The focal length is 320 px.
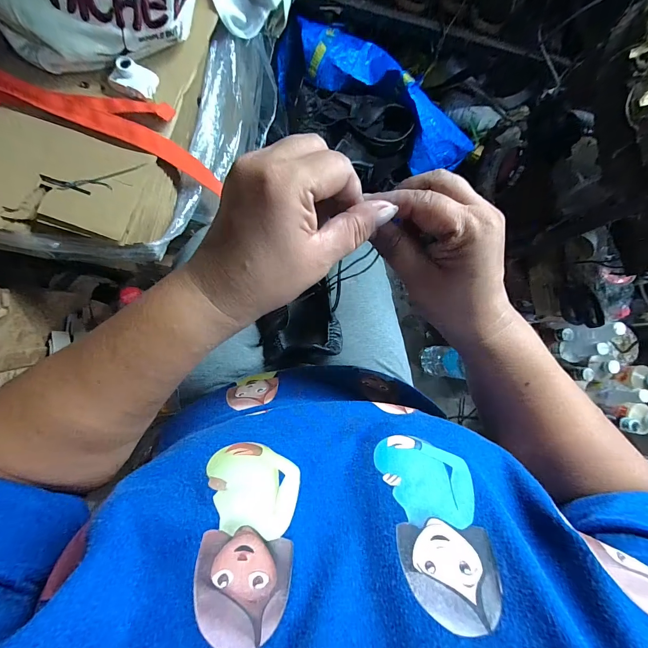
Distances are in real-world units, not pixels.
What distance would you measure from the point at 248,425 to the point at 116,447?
0.09 m

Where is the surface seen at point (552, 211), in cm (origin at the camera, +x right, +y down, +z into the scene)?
(42.9, -21.1, 61.9)

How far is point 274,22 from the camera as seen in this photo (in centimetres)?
49.3

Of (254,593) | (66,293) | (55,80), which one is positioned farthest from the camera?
(66,293)

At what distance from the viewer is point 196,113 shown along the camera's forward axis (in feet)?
1.32

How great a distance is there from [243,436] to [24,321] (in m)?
0.43

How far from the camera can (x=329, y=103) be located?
0.70 meters

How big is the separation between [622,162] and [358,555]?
19.41 inches

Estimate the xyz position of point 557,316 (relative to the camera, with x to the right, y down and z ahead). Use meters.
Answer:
(0.385, -0.011, 0.541)

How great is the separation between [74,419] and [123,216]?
244 millimetres

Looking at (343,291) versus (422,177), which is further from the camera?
(343,291)

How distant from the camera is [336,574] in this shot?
0.476ft

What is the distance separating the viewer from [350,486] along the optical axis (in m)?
0.18

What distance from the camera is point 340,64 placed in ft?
2.15

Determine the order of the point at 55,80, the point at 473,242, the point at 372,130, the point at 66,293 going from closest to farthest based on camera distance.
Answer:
the point at 473,242
the point at 55,80
the point at 66,293
the point at 372,130

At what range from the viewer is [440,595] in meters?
0.14

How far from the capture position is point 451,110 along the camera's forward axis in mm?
833

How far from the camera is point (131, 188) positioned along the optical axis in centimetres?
34.5

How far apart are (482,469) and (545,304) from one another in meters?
0.48

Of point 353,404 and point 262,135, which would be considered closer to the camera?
point 353,404

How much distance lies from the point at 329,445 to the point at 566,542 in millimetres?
121

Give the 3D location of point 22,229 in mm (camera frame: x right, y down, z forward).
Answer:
(-316, -98, 333)

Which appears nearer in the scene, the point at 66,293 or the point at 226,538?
the point at 226,538
